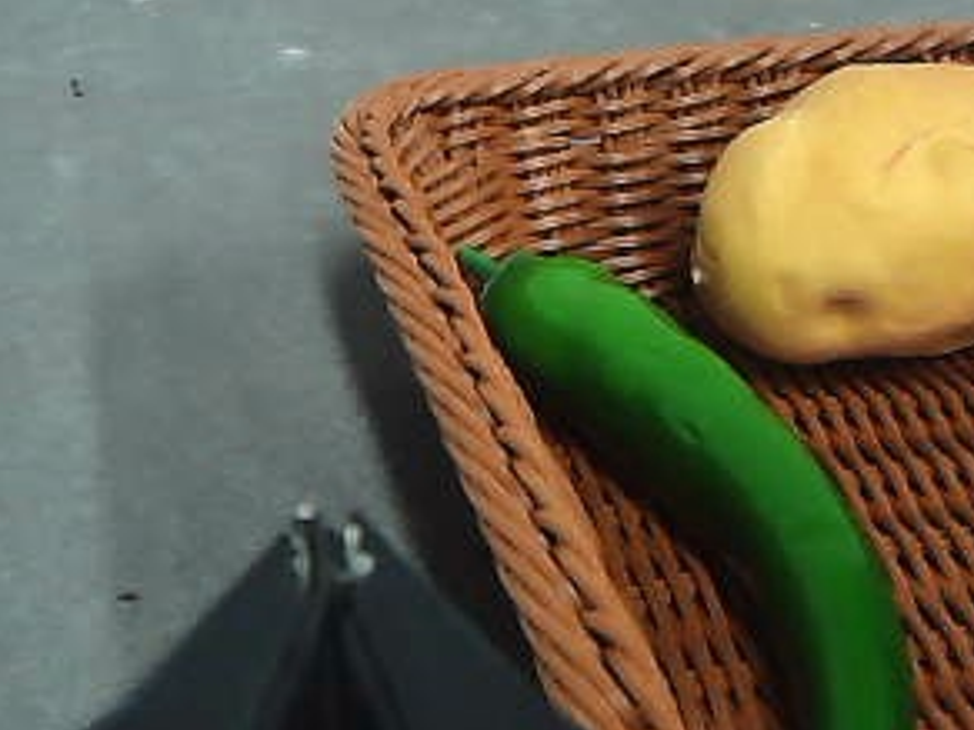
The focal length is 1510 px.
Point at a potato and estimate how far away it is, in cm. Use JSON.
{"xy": [892, 215], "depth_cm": 30.7}
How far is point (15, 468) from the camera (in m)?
0.34
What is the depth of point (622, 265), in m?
0.37
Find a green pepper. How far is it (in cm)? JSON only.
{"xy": [678, 425], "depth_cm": 28.3}
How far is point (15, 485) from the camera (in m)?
0.33
